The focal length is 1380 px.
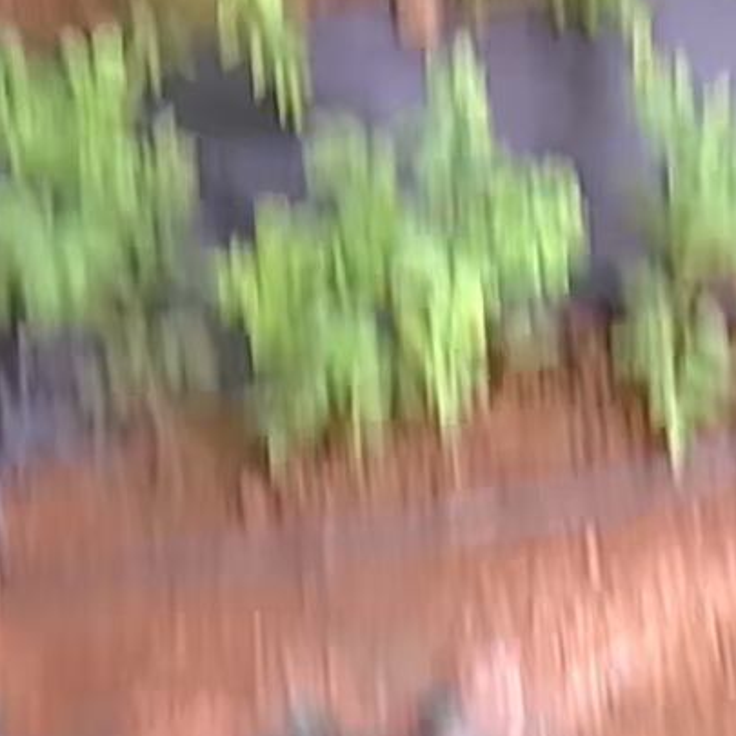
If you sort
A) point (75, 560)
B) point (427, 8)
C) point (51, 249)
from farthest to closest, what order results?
point (427, 8)
point (75, 560)
point (51, 249)

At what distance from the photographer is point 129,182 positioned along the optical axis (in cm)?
127.2

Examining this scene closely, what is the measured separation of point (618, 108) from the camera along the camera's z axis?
1447 mm

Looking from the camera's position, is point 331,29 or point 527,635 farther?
point 331,29

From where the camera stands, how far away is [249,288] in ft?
3.646

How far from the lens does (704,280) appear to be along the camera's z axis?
1.340 metres

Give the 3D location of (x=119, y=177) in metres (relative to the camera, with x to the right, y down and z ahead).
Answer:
(-0.230, -0.176, 1.252)

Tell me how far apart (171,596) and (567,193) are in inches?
19.91

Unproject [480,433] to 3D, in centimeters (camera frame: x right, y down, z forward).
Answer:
(10.4, 6.1, 132.0)

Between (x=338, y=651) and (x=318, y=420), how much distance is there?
21.2 centimetres

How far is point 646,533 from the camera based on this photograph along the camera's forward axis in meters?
1.313

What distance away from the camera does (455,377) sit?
1.219 metres

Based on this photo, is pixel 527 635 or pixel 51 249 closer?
pixel 51 249

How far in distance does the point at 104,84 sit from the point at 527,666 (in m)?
0.651

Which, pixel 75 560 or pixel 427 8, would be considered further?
pixel 427 8

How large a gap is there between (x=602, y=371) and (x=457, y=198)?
280 millimetres

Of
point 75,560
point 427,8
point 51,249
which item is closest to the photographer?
point 51,249

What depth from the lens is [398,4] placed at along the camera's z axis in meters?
1.434

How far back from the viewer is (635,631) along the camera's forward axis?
132.8cm

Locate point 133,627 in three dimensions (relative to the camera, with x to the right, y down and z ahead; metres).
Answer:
(-0.213, 0.236, 1.249)

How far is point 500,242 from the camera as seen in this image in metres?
1.197

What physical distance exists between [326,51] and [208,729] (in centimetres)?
71.2

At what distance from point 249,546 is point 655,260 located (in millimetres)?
465
